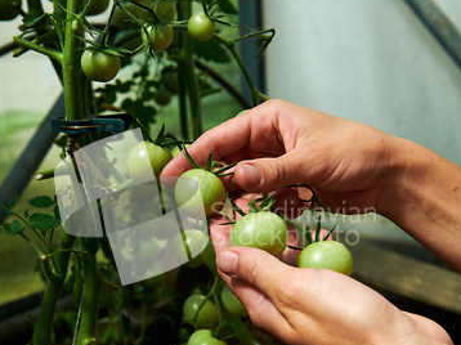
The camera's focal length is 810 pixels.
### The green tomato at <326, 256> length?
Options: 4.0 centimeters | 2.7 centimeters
4.0 centimeters

